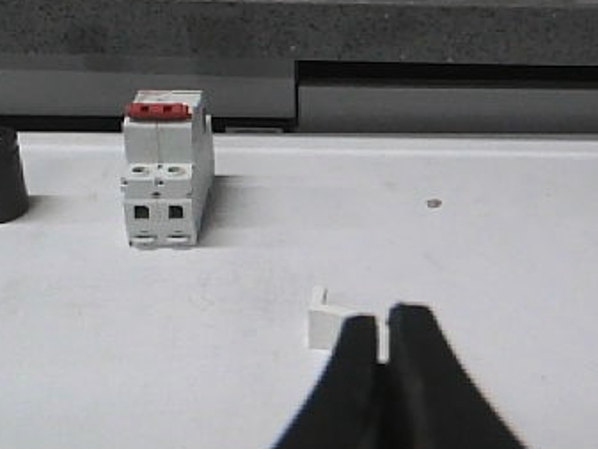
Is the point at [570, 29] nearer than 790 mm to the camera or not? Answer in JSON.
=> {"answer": true}
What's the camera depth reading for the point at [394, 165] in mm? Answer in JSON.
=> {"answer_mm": 550}
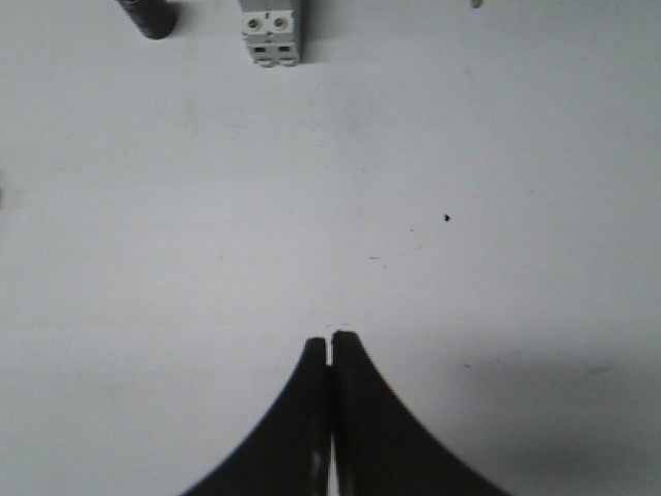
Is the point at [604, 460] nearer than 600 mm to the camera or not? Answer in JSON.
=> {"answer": true}
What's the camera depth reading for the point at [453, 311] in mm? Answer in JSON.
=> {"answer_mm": 346}
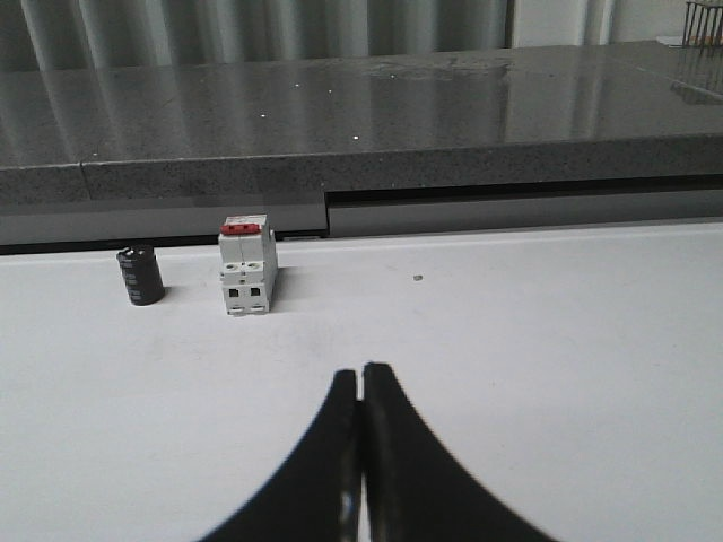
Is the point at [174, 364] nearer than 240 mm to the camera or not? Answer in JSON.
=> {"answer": false}
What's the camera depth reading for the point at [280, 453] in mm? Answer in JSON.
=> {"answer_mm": 335}
